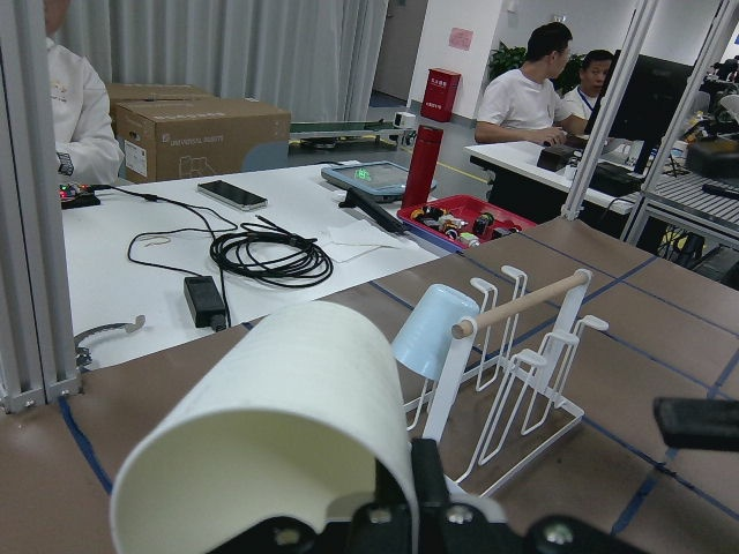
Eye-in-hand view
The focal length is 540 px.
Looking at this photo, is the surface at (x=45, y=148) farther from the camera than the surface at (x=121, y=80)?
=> No
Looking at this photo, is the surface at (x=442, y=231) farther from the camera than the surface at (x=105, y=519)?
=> Yes
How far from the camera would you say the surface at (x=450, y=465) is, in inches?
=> About 21.9 inches
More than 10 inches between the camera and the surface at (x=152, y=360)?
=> Yes
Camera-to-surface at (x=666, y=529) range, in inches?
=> About 21.1 inches
